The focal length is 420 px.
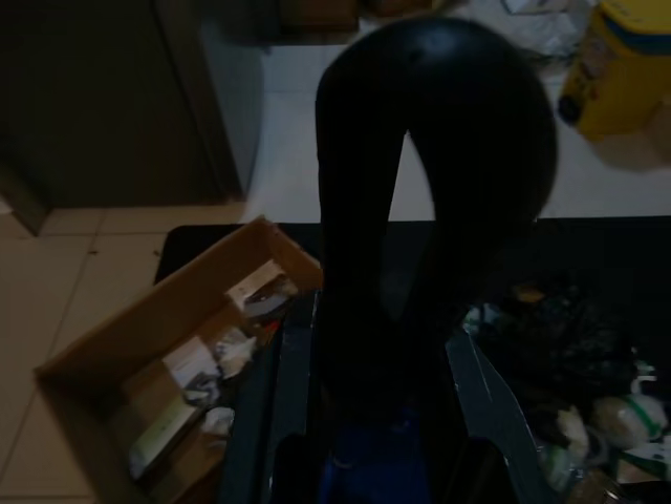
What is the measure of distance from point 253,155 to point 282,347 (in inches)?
35.39

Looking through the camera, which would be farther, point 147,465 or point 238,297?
point 238,297

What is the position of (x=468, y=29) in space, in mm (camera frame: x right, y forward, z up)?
(20, 63, 34)

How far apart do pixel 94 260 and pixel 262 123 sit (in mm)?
485

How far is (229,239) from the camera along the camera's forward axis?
63.1 cm

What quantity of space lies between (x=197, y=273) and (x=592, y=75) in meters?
1.140

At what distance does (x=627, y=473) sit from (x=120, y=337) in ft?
2.269

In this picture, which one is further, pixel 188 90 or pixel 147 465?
pixel 188 90

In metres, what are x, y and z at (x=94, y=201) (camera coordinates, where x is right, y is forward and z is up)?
(-0.502, 0.863, 0.110)

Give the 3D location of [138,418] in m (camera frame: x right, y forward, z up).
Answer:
(-0.288, 0.606, -0.241)

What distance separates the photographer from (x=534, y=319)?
0.606m

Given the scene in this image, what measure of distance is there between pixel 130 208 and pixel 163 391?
42.5 cm

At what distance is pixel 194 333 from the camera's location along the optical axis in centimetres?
68.2

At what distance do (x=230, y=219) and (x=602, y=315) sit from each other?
66.5cm

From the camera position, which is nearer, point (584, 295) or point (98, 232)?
point (584, 295)

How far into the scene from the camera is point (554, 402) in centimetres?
56.4

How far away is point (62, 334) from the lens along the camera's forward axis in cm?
71.6

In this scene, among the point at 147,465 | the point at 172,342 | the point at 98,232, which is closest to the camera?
the point at 147,465

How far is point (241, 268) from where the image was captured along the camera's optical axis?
688 millimetres

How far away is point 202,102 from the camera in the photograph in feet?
2.365

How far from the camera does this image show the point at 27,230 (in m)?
0.832

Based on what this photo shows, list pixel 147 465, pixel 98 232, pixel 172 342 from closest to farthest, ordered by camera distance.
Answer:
pixel 147 465
pixel 172 342
pixel 98 232

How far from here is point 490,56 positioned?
6.2cm
